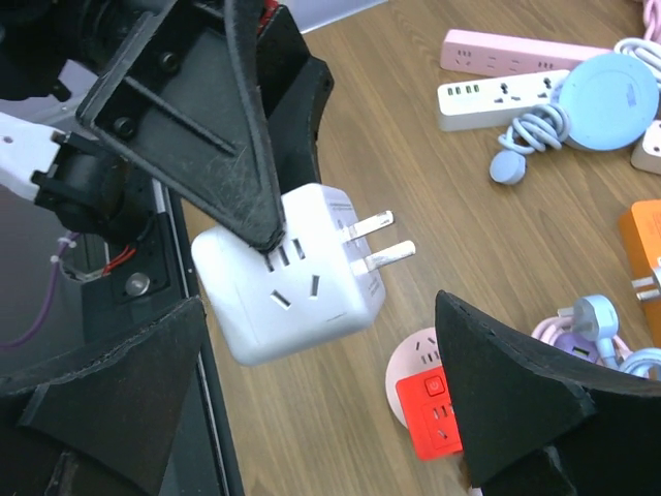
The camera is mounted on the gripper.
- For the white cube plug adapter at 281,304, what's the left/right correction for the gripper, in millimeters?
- left: 13 millimeters
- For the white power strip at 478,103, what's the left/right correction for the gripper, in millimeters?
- right: 181 millimeters
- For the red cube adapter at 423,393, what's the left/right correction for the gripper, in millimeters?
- right: 75 millimeters
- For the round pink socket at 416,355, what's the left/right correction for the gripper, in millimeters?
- right: 84 millimeters
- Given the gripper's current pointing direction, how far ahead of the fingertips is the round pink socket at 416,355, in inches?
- roughly 3 inches
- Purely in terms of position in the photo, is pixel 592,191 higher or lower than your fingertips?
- higher
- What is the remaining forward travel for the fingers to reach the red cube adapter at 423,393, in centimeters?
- roughly 3 centimeters
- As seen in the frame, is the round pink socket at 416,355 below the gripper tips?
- yes
